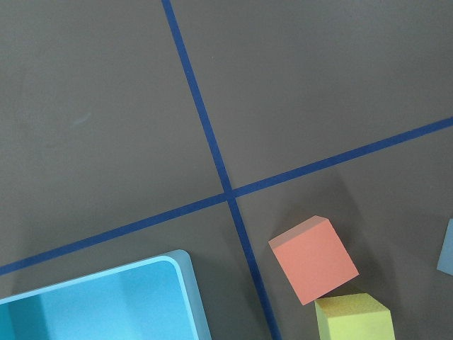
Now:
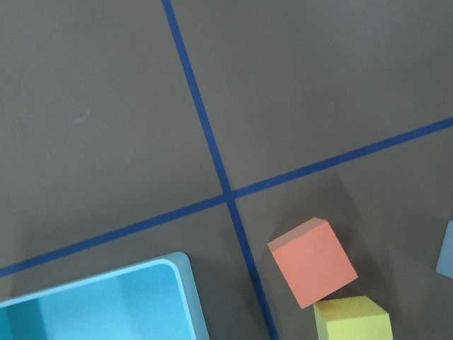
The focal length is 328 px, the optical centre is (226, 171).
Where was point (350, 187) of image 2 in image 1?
[351, 185]
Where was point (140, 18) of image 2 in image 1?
[142, 17]
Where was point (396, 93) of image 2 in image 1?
[396, 91]
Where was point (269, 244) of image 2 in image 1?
[270, 242]
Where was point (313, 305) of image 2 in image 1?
[314, 302]
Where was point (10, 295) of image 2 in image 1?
[11, 291]
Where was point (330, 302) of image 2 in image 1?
[331, 299]
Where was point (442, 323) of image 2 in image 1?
[443, 320]
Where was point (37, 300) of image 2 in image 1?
[38, 297]
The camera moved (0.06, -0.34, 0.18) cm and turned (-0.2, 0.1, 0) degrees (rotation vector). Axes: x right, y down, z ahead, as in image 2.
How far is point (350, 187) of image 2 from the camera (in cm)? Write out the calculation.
In image 1: (351, 185)
Lens distortion: small
Without the rotation = (351, 185) rotated by (0.2, -0.1, 0) degrees = (350, 184)
Disparity in y = 184 - 187 = -3 px, too small to triangulate
Depth by eye ≈ 38.1 cm
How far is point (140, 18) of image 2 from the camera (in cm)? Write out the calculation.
In image 1: (142, 17)
Lens distortion: small
Without the rotation = (142, 17) rotated by (0.2, -0.1, 0) degrees = (141, 16)
Disparity in y = 16 - 18 = -2 px, too small to triangulate
Depth by eye ≈ 40.6 cm
